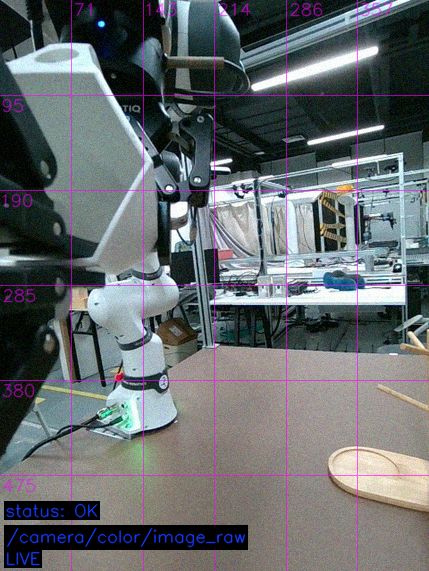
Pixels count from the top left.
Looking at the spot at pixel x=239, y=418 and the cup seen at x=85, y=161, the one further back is the spot at pixel x=239, y=418.
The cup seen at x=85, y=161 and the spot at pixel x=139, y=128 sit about 84 millimeters from each other.
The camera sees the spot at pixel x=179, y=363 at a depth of 1496 millimeters.
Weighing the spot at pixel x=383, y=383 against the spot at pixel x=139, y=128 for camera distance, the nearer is the spot at pixel x=139, y=128.
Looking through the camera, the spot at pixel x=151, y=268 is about 892 millimeters away.
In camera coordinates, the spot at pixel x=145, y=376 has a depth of 931 millimeters.
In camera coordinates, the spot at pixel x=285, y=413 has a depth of 971 millimeters.
